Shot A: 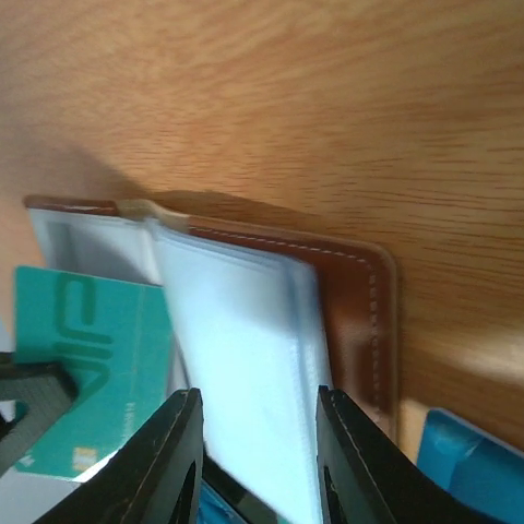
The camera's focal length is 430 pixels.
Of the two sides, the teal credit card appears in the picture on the left.
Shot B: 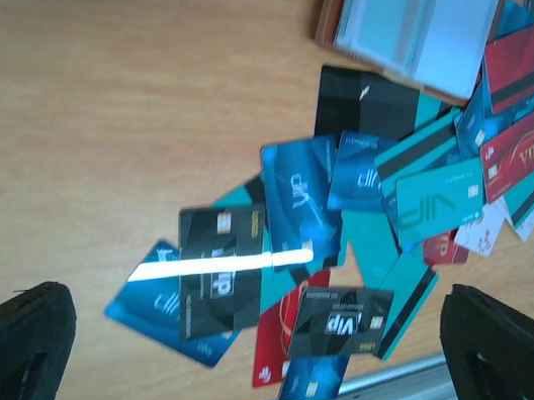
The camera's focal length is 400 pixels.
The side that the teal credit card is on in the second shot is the right.
